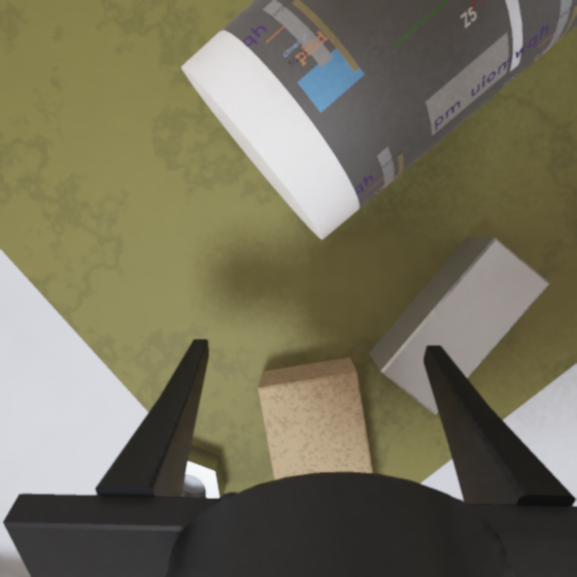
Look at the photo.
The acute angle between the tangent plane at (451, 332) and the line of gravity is 90°.
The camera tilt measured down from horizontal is 84°.
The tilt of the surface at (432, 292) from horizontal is 90°.
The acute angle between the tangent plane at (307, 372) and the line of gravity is 0°.
